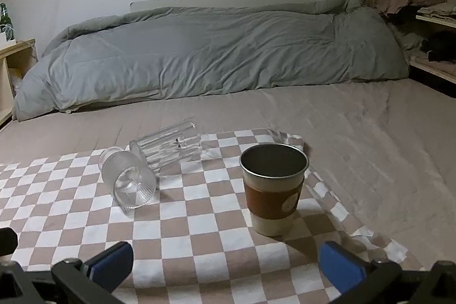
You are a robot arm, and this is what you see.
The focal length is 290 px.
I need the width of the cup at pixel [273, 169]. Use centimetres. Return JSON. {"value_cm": 6.9}
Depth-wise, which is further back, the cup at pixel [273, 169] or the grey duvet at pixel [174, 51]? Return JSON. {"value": "grey duvet"}
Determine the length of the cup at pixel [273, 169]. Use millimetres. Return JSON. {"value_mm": 117}
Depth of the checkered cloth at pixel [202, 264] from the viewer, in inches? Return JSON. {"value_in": 13.5}
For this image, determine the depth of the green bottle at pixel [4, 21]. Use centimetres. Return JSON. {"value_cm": 102.7}
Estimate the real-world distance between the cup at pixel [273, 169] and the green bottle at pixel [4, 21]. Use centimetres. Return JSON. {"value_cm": 161.4}
